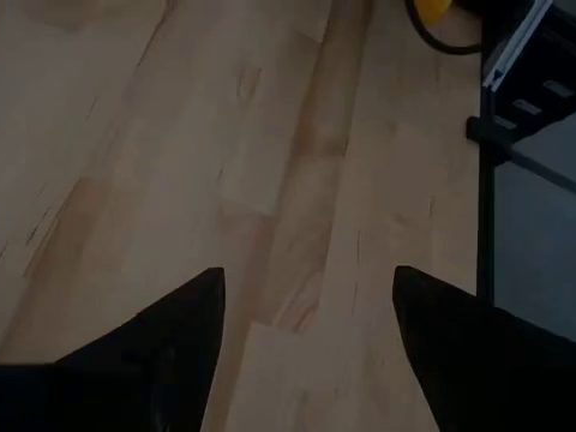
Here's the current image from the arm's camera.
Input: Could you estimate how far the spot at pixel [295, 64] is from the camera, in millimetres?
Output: 357 millimetres
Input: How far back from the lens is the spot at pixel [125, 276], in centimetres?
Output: 24.6 centimetres
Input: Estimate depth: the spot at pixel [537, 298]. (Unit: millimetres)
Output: 1616 millimetres
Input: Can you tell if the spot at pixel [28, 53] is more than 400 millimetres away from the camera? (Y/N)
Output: N
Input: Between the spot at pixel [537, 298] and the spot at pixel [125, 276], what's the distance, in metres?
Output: 1.802 metres
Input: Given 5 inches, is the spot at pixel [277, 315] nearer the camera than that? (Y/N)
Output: N
